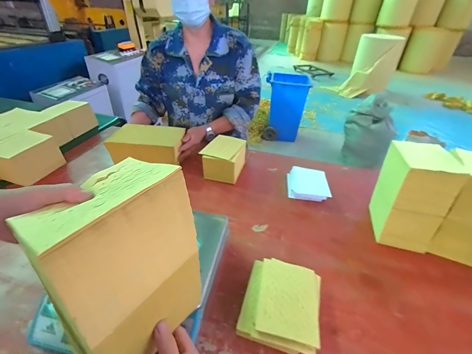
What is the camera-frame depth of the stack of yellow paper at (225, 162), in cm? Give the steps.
Edges: (223, 135), (223, 182)
Actual size parallel to the image plane ≈ 17.6 cm
Apparent size = 182 - 135 = 47 px
Focal length ≈ 250 px
Distance = focal length × actual size / apparent size = 250 × 17.6 / 47 = 93.6 cm
